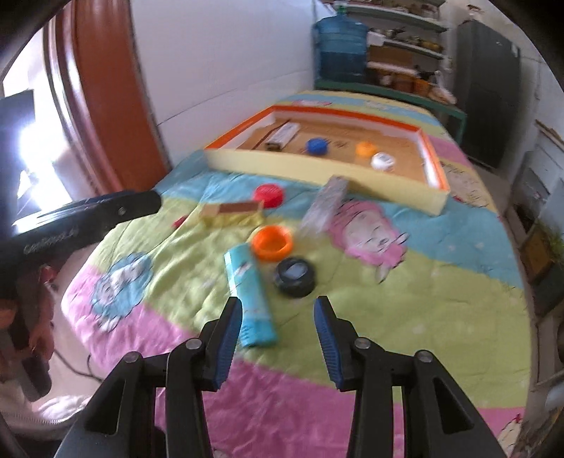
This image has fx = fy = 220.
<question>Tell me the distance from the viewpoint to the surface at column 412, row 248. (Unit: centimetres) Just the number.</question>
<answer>16.8</answer>
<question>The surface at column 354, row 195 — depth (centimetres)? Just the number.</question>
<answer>21.7</answer>
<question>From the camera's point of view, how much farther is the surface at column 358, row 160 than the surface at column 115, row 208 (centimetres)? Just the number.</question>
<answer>15.2</answer>
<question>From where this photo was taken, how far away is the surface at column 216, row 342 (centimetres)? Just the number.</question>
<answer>7.8</answer>
